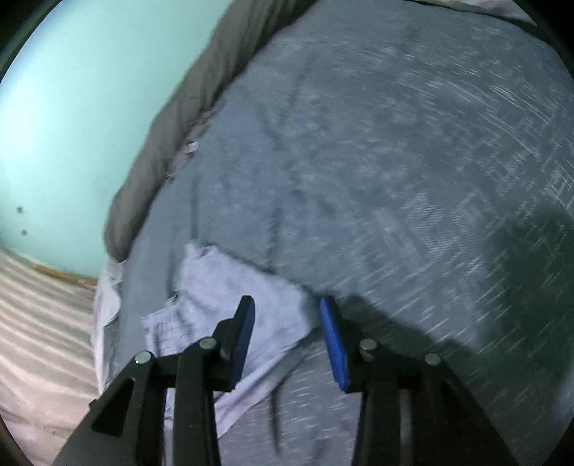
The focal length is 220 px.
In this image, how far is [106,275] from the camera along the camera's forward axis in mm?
1100

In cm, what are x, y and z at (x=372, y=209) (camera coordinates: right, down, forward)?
(5.9, -2.5, 14.2)

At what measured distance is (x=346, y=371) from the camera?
0.068 m

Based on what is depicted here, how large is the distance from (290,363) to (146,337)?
49.0cm

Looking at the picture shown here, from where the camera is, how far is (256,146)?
11.64 inches

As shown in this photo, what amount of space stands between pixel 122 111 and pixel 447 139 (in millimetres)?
1270

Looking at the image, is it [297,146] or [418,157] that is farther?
[297,146]

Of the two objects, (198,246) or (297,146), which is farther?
(198,246)

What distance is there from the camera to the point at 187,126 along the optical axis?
655 mm

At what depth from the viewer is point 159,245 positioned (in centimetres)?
54.7

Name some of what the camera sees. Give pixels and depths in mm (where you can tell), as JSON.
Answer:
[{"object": "teal wall", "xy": [72, 108]}, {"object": "shorts", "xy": [222, 287], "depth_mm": 244}]

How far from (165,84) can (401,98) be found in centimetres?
109.0

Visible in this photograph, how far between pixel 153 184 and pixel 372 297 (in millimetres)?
929

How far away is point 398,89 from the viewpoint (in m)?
0.138

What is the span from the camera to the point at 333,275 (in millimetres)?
152

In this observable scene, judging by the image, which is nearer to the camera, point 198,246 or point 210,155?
point 198,246

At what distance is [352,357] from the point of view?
7.4 centimetres

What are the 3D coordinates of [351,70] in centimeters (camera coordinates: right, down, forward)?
(7.7, -20.5, 19.0)
